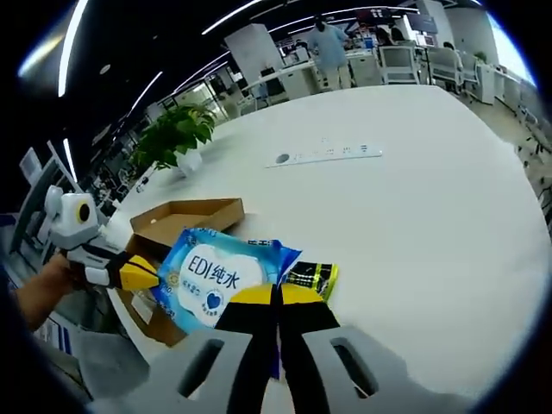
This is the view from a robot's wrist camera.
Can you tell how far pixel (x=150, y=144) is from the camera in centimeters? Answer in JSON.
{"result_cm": 51.9}
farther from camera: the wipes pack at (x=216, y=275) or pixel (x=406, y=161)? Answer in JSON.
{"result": "pixel (x=406, y=161)"}
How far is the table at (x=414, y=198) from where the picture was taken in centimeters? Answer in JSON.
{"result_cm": 24.0}
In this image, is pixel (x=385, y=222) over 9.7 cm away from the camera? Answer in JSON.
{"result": true}
